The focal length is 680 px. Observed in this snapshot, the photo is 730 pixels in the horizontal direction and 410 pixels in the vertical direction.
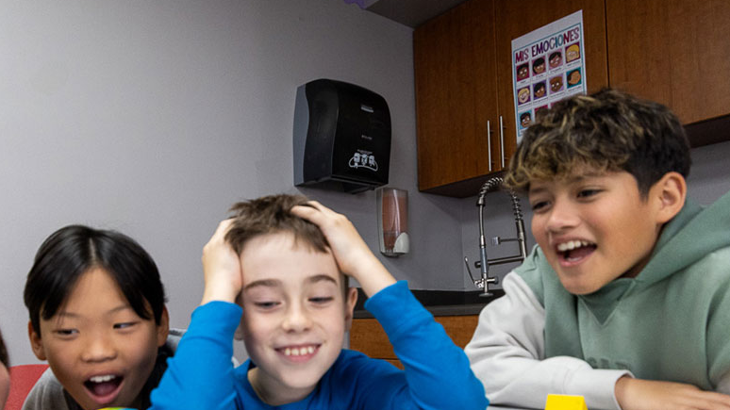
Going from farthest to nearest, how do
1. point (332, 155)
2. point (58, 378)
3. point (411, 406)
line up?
point (332, 155), point (58, 378), point (411, 406)

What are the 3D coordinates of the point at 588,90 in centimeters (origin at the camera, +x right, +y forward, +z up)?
(73, 240, 37)

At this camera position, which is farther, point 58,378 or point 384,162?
point 384,162

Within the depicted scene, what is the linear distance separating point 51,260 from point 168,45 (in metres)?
1.35

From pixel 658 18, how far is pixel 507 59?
1.88 feet

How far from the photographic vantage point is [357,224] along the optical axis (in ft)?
8.81

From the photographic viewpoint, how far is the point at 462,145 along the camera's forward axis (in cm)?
281

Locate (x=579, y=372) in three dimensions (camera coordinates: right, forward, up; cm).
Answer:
(31, 102, -25)

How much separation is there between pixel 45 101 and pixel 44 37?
0.19 m

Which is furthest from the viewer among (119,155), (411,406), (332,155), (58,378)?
(332,155)

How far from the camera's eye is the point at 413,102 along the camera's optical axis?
3073 mm

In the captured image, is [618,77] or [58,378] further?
[618,77]

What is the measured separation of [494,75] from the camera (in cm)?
272

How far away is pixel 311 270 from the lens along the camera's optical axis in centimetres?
86

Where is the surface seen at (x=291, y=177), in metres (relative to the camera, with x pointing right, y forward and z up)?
(-0.30, 2.60, 0.10)

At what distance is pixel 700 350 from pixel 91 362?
3.10 ft

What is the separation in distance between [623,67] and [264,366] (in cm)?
185

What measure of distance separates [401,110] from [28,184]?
1633mm

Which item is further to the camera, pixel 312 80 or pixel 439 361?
pixel 312 80

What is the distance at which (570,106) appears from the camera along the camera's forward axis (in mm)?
1299

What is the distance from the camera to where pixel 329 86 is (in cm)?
258

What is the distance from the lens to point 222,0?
2.41m

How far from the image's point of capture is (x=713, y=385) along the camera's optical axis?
1080mm
